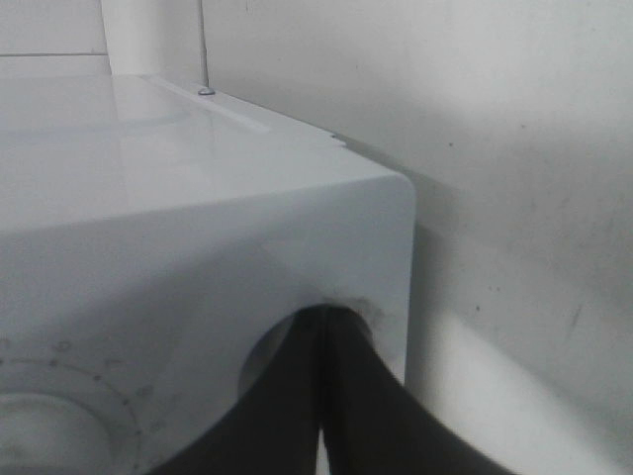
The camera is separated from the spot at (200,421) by 105 mm.
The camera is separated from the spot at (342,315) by 114 mm.
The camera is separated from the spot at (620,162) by 89 mm.
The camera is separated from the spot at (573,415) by 109 mm.
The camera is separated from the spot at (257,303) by 106 mm.
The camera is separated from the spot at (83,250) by 88 mm.
